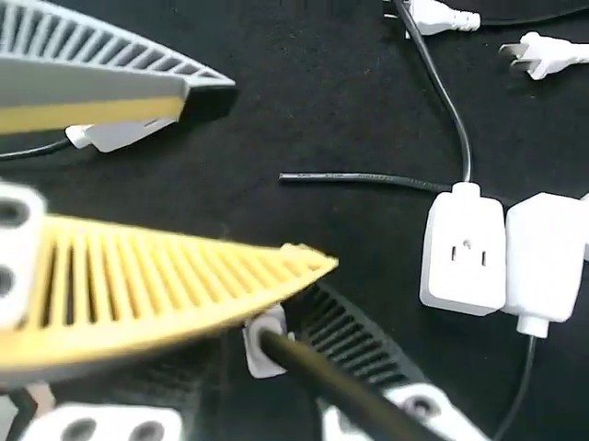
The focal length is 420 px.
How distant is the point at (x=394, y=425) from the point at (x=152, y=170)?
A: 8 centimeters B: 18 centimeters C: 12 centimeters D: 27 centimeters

B

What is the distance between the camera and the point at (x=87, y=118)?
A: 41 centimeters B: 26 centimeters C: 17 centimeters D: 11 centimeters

D

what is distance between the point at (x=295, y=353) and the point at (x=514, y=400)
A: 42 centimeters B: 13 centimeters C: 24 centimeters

B

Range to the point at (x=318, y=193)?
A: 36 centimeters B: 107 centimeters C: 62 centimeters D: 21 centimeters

D

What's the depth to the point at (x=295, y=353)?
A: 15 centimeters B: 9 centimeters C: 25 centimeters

B

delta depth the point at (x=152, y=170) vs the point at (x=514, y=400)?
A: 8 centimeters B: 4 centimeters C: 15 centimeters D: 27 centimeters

B

